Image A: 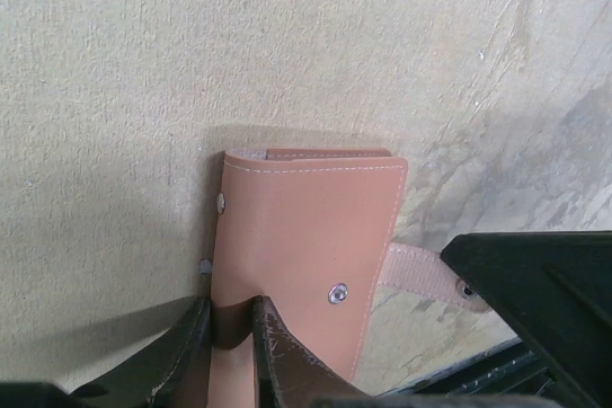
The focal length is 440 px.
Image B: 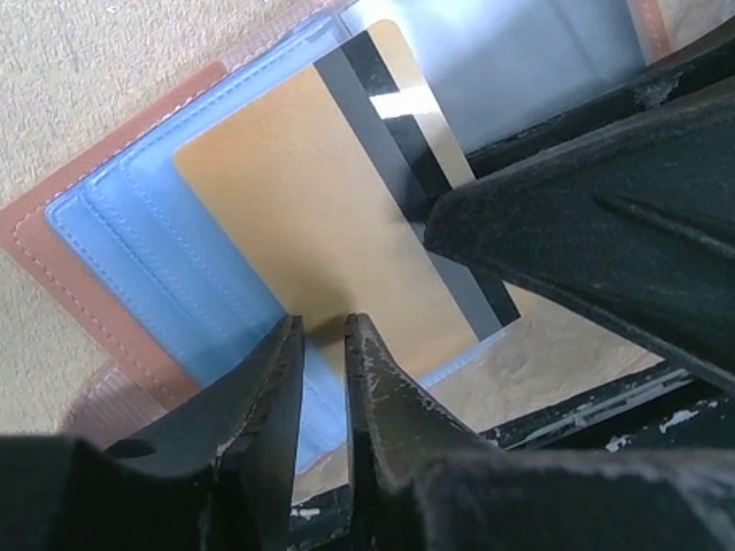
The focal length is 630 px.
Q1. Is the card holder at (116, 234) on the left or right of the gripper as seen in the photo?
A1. left

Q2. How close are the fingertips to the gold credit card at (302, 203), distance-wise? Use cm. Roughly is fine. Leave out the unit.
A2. 3

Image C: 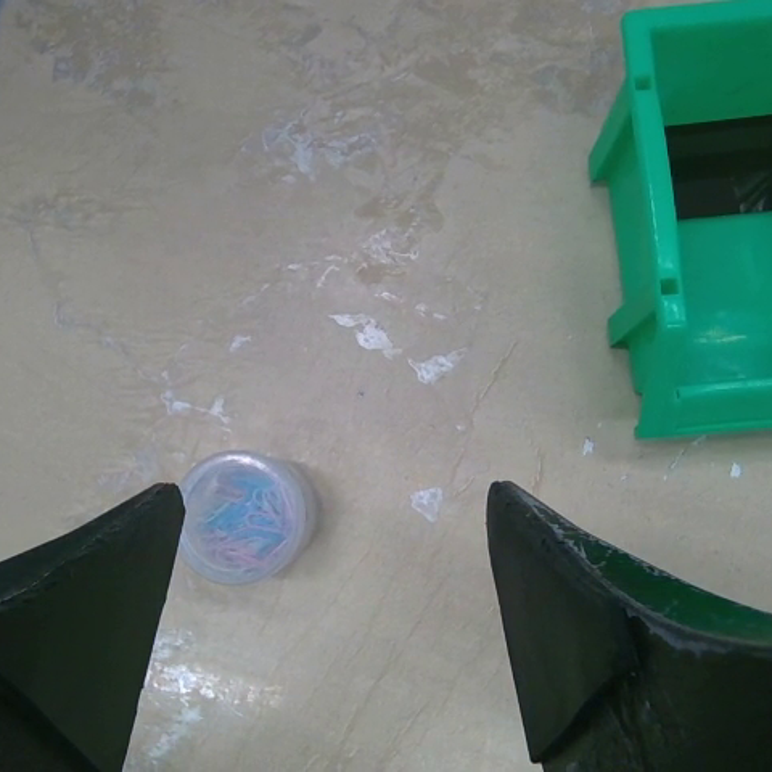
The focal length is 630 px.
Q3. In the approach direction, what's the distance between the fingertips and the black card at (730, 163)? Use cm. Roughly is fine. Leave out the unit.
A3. 22

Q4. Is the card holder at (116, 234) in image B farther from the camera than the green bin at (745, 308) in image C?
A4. No.

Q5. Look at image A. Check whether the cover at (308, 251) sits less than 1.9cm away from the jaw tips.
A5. No.

